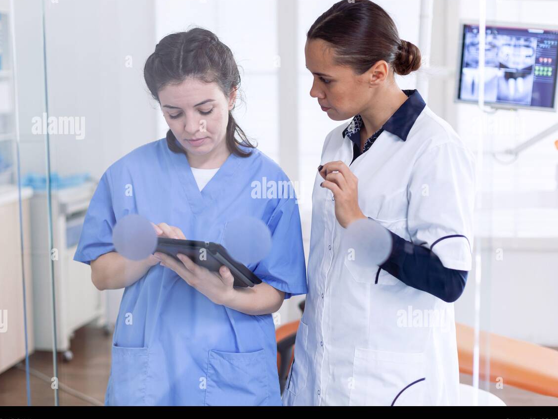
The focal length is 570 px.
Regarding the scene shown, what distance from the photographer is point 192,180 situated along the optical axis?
3.40ft

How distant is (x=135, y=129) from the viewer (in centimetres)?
109

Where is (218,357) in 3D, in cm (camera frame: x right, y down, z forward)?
(-11, 27, 103)

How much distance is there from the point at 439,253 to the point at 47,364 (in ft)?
3.17

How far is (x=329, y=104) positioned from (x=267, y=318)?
0.41 m

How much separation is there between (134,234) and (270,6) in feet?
1.59

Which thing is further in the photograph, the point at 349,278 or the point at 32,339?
the point at 32,339

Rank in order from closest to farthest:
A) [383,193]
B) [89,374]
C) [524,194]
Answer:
[383,193] < [89,374] < [524,194]

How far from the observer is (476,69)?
1.14 meters

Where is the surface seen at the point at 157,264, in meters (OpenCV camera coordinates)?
(-0.22, 0.10, 1.04)

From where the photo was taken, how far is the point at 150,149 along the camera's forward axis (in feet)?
3.52

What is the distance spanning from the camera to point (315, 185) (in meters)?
1.09

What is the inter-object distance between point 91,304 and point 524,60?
1032mm

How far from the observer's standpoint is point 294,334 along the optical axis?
1716mm

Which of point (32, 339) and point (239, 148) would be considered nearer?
point (239, 148)

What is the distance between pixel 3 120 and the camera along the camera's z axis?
2793 mm

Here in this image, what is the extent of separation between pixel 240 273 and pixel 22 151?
1.71 ft

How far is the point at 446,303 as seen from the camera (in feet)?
3.47

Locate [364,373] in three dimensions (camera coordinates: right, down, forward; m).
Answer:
(0.15, 0.29, 1.03)

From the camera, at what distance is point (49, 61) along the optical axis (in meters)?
1.10

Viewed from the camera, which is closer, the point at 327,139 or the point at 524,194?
the point at 327,139

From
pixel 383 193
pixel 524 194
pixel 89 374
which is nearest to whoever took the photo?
pixel 383 193
